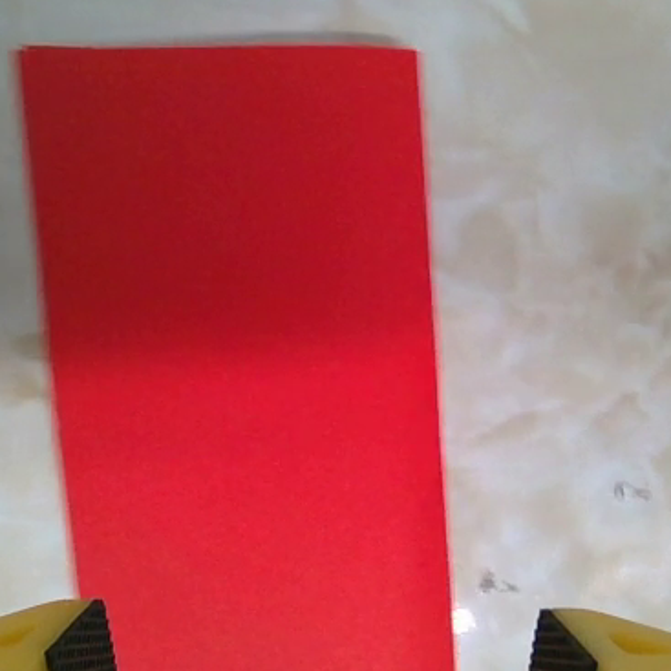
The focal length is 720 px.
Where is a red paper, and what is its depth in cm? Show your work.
Position in the image: (229, 202)
Endpoints: (59, 435), (435, 412)
Apparent size = √((435 − 59)² + (435 − 412)²) = 377 px
Real size ≈ 9.9 cm
Distance from the camera = focal length × real size ÷ apparent size = 720 × 9.9 ÷ 377 = 18.9 cm
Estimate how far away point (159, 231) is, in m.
0.175
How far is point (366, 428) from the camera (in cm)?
19.5
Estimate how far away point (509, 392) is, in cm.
20.9
